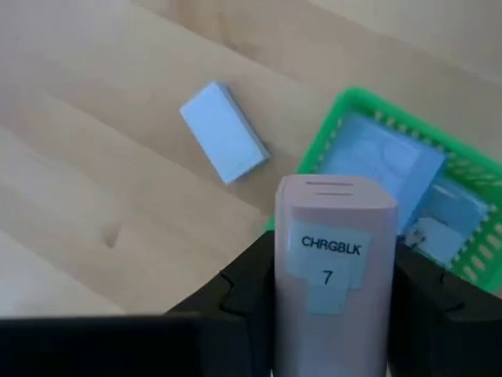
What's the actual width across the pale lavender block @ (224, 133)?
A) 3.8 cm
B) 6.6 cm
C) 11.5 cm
A
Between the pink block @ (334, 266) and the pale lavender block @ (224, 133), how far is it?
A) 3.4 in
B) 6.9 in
B
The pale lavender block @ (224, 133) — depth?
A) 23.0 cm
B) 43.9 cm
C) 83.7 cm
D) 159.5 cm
A
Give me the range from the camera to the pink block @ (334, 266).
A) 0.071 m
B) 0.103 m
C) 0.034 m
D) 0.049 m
A
